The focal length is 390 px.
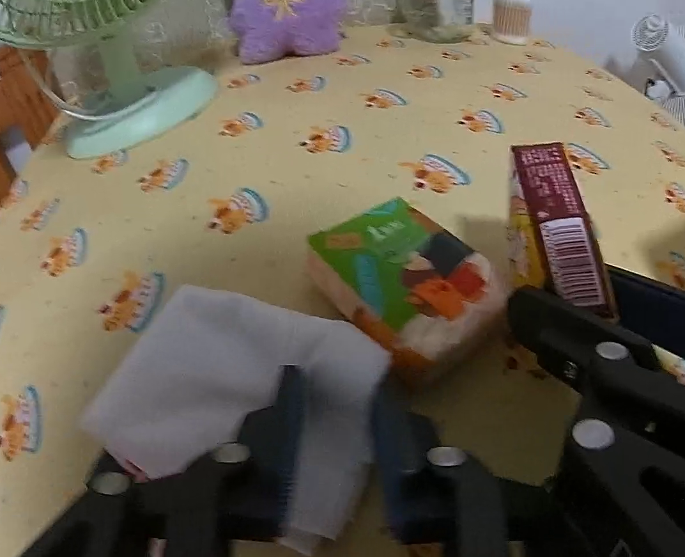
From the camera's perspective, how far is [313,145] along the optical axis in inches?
10.06

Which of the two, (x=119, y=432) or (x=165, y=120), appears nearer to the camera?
(x=119, y=432)

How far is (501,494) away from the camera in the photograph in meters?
0.063

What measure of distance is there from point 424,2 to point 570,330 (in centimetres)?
46.2

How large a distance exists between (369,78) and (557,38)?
505 mm

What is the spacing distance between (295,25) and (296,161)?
0.239 metres

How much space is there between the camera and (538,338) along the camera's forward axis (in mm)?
95

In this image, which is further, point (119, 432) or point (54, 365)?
point (54, 365)

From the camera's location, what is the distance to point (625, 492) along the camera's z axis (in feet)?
0.133

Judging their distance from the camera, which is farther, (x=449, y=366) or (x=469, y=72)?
(x=469, y=72)

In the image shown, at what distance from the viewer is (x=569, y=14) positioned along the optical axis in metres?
0.515

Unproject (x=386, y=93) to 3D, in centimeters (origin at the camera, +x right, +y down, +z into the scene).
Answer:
(3.9, -15.8, 30.9)

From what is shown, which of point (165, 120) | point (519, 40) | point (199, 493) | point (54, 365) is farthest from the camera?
point (519, 40)

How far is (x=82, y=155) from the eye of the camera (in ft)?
0.969

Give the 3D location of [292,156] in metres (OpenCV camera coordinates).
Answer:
(-0.032, -0.079, 0.247)

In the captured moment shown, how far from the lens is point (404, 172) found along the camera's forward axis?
22.5 centimetres

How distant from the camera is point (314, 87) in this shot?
32.8 cm

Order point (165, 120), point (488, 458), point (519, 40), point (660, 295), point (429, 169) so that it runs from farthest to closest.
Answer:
point (519, 40), point (165, 120), point (429, 169), point (488, 458), point (660, 295)

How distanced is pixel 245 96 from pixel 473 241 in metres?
0.262

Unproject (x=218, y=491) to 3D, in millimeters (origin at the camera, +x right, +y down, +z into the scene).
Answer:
(-23, 39, 62)

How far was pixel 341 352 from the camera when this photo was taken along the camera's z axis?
0.117 meters

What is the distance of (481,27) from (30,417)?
26.14 inches

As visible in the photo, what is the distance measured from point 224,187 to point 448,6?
37.5 cm
